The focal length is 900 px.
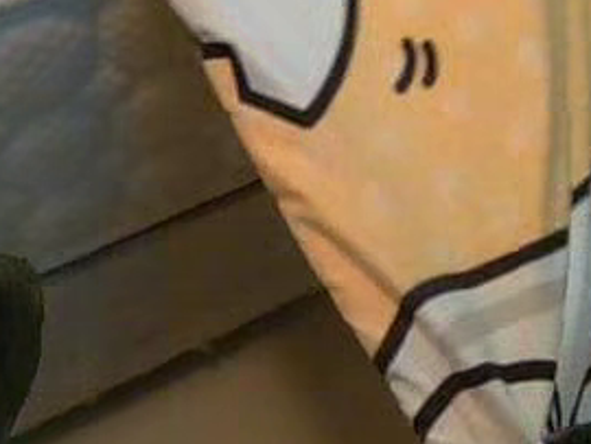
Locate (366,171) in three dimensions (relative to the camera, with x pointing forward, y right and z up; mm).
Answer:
(296, 23, 16)

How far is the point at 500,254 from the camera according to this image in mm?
298

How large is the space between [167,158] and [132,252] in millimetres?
100

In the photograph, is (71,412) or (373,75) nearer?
(373,75)

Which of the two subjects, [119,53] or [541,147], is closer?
[541,147]

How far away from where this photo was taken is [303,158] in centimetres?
29.5

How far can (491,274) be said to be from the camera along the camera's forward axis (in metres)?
0.295

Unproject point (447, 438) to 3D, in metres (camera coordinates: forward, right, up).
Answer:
(0.283, 0.047, -0.068)

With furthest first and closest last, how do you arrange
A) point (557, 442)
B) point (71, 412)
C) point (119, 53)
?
point (71, 412), point (119, 53), point (557, 442)

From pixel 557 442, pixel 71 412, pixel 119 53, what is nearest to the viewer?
pixel 557 442

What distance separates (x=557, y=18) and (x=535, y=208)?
0.279ft

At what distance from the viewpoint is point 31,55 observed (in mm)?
404

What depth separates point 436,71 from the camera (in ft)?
1.024

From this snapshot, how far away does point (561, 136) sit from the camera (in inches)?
12.68

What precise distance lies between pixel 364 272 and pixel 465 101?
0.231ft

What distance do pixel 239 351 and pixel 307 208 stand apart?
54.7 cm

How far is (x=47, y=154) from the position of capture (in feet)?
1.514

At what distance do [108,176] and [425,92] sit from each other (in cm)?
24.6

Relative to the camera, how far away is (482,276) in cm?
29.4

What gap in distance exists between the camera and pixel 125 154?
493mm

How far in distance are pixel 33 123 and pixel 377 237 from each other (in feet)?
0.729

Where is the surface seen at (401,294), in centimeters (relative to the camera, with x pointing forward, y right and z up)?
(28.6, 3.3, -2.3)

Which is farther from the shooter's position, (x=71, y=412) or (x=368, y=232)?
(x=71, y=412)
